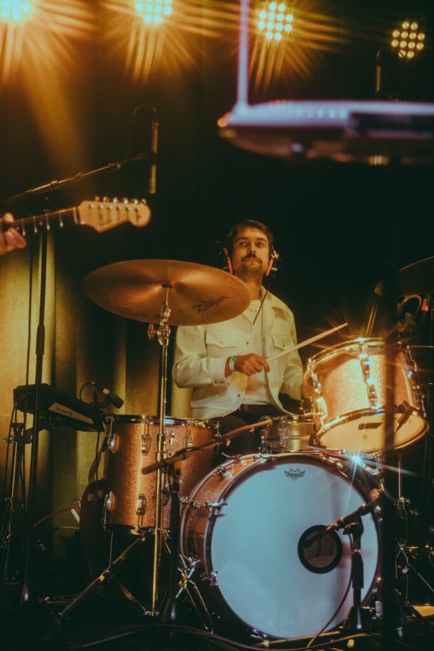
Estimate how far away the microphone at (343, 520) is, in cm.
259.6
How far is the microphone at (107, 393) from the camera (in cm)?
356.4
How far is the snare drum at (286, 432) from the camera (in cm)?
315.4
